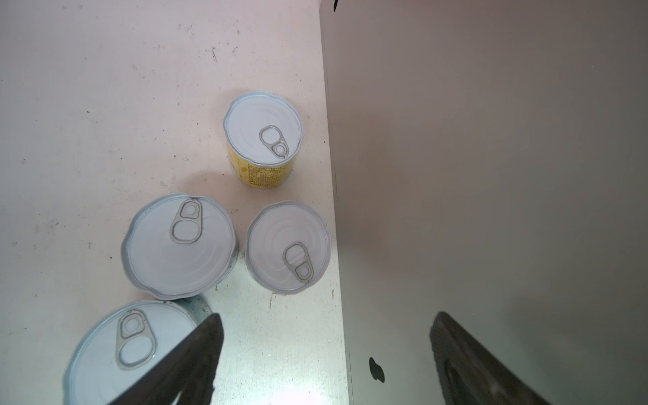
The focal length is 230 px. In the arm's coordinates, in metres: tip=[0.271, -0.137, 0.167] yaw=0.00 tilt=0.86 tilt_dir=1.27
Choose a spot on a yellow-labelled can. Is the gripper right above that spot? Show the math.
Yellow-labelled can: at (263, 130)
Going straight down, the gripper lands at: (274, 303)
Error right in the picture ≈ -0.029 m
Error up in the picture ≈ 0.146 m
Picture right, in the arm's axes = (cos(yaw), sin(yaw)) = (cos(0.00), sin(0.00)) = (1.000, 0.000)
Picture up, in the arm's axes = (-sin(yaw), cos(yaw)) = (0.000, 1.000)
Move = error right * picture right + error up * picture up = -0.029 * (1.000, 0.000) + 0.146 * (0.000, 1.000) = (-0.029, 0.146) m
Target = tip + move = (0.271, -0.137) + (-0.029, 0.146) = (0.242, 0.009) m
Distance to move = sqrt((-0.029)^2 + 0.146^2) = 0.149 m
Lined up (within 0.02 m)? 0.149 >= 0.02, so no
